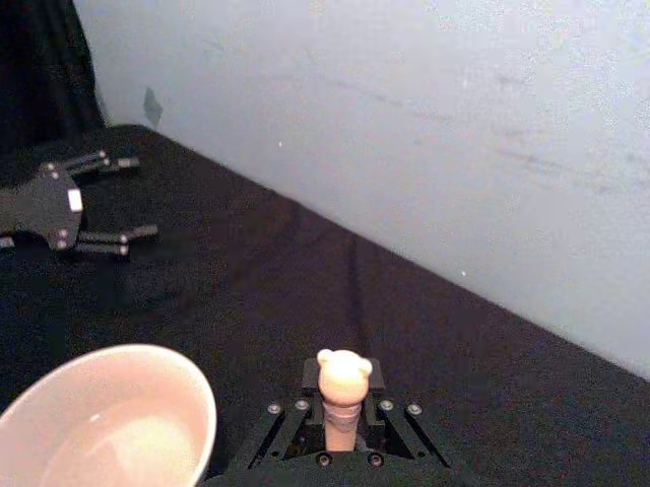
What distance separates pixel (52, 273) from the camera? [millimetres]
441 mm.
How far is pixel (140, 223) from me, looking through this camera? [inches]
20.7 in.
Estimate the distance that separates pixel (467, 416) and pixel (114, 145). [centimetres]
69.5 cm.
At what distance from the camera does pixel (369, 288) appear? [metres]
0.434 m.
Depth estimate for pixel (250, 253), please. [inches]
18.9 in.
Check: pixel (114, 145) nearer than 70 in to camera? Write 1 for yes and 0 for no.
1
